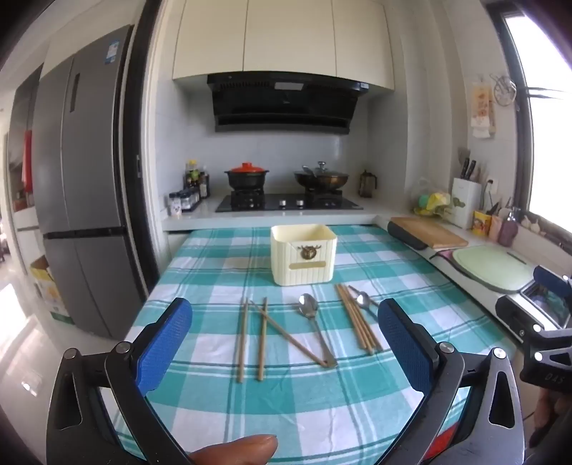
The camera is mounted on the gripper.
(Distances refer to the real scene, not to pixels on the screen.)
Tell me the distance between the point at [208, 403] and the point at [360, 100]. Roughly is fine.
roughly 6 feet
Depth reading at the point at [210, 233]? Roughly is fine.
roughly 3 feet
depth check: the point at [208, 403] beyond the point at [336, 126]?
no
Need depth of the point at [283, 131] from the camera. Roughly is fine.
roughly 4 feet
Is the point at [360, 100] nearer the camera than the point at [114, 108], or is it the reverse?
the point at [114, 108]
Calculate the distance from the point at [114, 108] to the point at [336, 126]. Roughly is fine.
roughly 4 feet
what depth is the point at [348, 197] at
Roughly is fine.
roughly 4 feet
